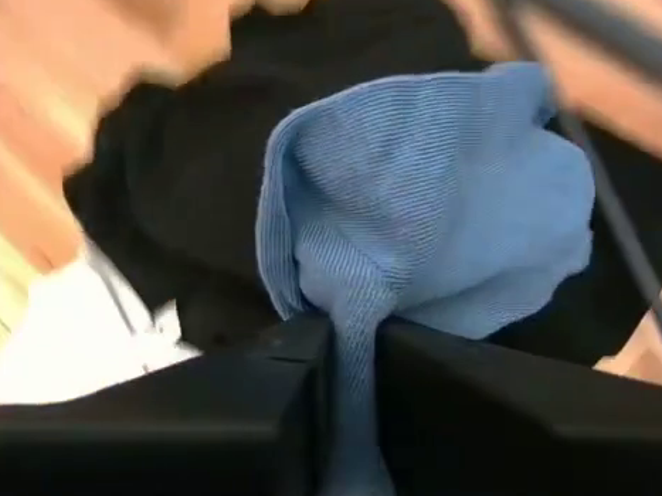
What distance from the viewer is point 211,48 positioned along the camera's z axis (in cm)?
31.3

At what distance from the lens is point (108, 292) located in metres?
0.278

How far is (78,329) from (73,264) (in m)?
0.044

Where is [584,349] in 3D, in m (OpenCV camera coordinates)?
(0.145, 0.058, 0.271)

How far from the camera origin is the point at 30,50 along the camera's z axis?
32.4cm

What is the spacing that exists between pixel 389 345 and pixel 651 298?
0.247 m

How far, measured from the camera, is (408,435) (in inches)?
3.02

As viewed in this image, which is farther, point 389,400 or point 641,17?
point 641,17

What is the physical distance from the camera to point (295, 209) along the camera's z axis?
0.110 metres

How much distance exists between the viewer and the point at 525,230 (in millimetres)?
119

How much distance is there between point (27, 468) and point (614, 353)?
0.305 meters

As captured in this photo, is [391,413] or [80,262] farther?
[80,262]

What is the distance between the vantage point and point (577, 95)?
0.290 m

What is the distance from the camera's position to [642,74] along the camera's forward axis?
28.6cm

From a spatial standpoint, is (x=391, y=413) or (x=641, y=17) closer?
(x=391, y=413)

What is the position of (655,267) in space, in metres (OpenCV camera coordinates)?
(0.186, 0.011, 0.275)

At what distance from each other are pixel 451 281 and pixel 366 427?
3.9 centimetres

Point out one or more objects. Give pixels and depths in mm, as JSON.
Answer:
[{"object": "ribbed light-blue cloth", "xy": [441, 206], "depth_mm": 103}]
